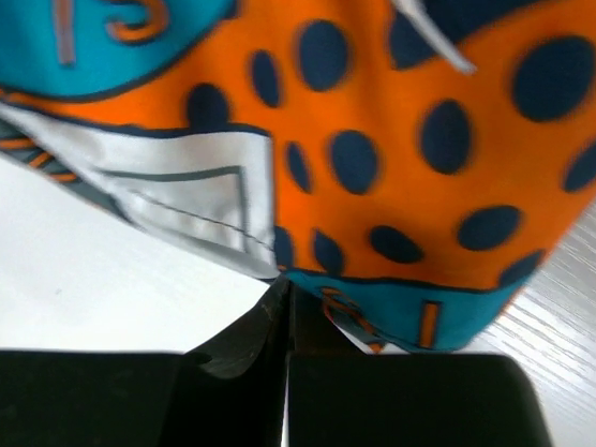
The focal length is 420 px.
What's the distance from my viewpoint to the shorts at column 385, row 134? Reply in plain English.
Maybe 8.3 cm.
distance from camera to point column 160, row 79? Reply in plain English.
Approximately 9.9 cm.
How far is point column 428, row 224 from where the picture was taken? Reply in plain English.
About 8.7 cm from the camera.
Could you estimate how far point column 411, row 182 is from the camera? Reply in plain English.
Estimated at 8.4 cm.
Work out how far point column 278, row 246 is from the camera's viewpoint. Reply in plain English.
About 11.5 cm.
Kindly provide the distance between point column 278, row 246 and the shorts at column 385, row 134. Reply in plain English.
Somewhere around 4.6 cm.
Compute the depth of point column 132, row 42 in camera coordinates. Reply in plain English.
It's roughly 9.6 cm from the lens.
